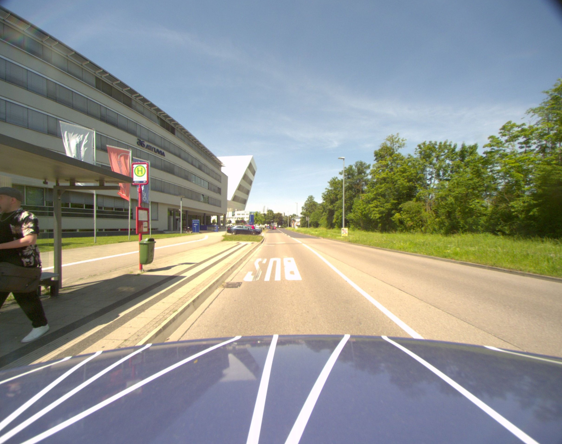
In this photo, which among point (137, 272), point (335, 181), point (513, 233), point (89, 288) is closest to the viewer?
point (89, 288)

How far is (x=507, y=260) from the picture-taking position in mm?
8100

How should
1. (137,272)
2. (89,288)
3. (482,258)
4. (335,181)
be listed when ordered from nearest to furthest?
1. (89,288)
2. (137,272)
3. (482,258)
4. (335,181)

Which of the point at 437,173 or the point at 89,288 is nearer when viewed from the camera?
the point at 89,288

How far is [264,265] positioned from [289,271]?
1.39 m

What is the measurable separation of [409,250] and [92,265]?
1479 cm

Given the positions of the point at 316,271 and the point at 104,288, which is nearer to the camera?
the point at 104,288

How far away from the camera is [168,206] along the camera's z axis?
110 ft

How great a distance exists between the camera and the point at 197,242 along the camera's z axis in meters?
16.3

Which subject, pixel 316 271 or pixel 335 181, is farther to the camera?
pixel 335 181

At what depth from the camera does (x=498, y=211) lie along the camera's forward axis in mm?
19708

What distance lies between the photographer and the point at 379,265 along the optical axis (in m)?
8.78

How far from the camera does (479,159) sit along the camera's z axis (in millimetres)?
21600

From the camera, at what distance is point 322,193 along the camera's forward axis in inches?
2623

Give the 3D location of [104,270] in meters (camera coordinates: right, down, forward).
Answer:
(-5.66, 1.57, 6.60)

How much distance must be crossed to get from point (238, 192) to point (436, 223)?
5876cm

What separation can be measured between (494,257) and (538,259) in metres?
1.47

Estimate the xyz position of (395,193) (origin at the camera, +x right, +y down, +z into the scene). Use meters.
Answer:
(17.65, -4.38, 33.21)

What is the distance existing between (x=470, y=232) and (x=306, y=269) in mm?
21773

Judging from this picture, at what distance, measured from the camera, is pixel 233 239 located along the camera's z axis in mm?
19060

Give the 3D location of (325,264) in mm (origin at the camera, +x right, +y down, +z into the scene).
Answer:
(1858, 1784, 8892)

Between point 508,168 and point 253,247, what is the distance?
20174 mm

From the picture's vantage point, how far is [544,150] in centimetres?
1683
